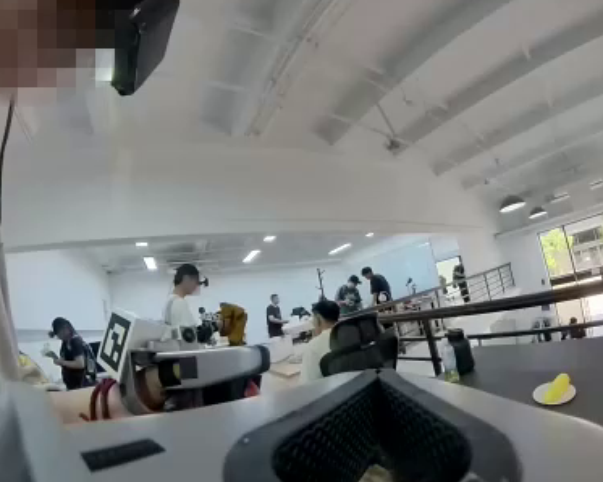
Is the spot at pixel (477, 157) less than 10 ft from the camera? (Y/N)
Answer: N.
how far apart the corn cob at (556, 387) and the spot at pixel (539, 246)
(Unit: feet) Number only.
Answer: 22.1
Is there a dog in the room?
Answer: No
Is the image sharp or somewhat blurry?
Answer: Somewhat blurry
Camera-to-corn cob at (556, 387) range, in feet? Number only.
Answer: 1.5
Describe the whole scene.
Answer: A wide-angle view shows a bright, white indoor space with a high beamed ceiling and several people standing or sitting in the background. In the foreground is a dark gripper with textured inner surfaces, and a black-and-white square marker is visible on the left. On the right, a yellow item sits on a white plate on a dark tabletop, with railings and large windows beyond.
